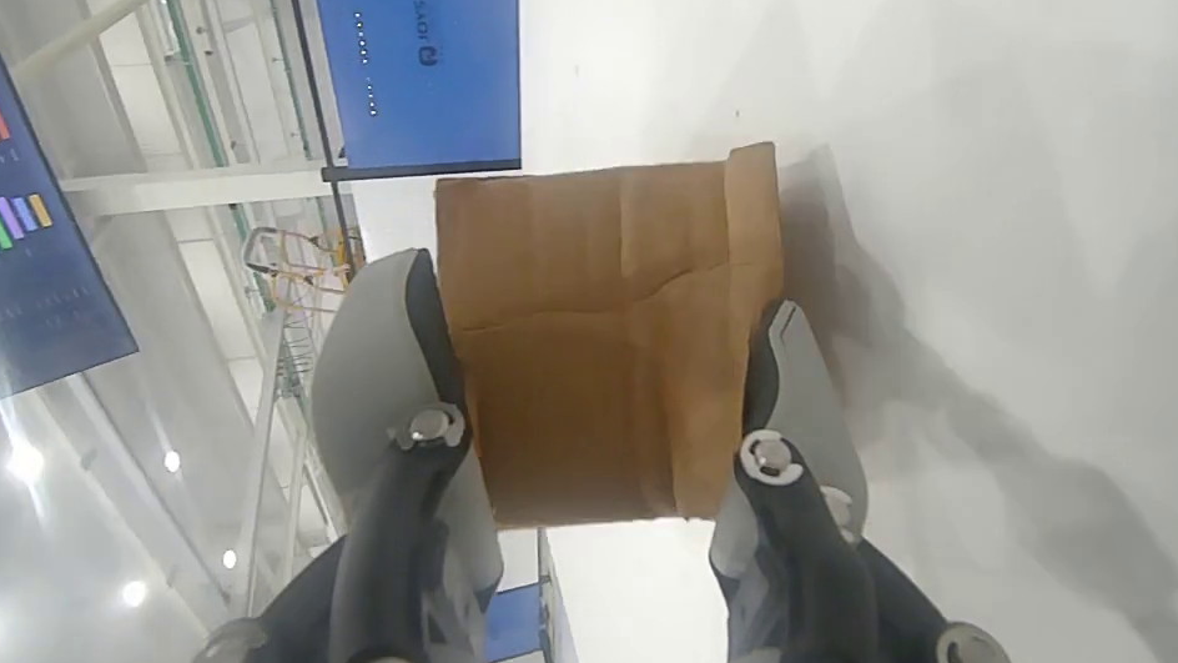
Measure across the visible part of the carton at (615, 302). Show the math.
True size ≈ 8.1 cm
Opposite edges: (601, 170), (640, 519)
Size in the image = √((640 - 601)² + (519 - 170)²) = 351 px
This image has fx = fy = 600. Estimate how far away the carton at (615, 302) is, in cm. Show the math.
Depth = focal length · true size / size in the image = 600 · 8.1 / 351 = 13.8 cm
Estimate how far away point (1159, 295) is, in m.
0.077
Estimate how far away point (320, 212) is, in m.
3.706
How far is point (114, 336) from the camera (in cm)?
308.3
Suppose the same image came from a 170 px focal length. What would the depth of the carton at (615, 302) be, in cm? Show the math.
Depth = focal length · true size / size in the image = 170 · 8.1 / 351 = 3.9 cm
